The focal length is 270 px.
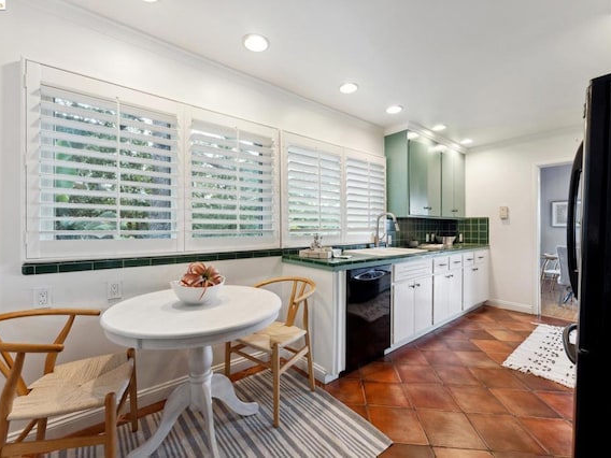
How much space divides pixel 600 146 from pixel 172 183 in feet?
7.14

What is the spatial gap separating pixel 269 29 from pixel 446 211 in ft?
11.1

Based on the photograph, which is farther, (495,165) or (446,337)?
(495,165)

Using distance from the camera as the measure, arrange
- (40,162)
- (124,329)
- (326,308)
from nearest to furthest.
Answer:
1. (124,329)
2. (40,162)
3. (326,308)

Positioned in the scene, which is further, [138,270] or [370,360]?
[370,360]

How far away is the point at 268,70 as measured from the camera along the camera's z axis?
2.27m

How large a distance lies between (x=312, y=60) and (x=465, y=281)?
3261mm

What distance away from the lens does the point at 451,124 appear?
343cm

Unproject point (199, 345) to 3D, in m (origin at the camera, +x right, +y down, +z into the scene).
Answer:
(-0.45, 0.50, 1.16)

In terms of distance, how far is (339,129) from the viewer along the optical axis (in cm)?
311

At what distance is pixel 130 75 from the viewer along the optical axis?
1824 millimetres

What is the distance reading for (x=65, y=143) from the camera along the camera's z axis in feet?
5.27

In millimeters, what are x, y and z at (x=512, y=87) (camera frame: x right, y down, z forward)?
(1905, -1303, 2499)

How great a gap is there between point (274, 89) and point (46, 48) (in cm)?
157

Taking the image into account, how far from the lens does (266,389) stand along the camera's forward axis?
6.71 feet

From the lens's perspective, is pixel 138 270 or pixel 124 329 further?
pixel 138 270

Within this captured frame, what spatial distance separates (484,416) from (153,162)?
2777 millimetres

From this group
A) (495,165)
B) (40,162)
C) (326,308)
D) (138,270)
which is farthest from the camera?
(495,165)

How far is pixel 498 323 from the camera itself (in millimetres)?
3483

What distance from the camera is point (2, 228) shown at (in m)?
1.44

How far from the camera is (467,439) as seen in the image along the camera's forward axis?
1.59m

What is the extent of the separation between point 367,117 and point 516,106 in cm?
157

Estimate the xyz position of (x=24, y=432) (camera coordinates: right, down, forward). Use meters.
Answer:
(-1.27, 0.92, 1.23)
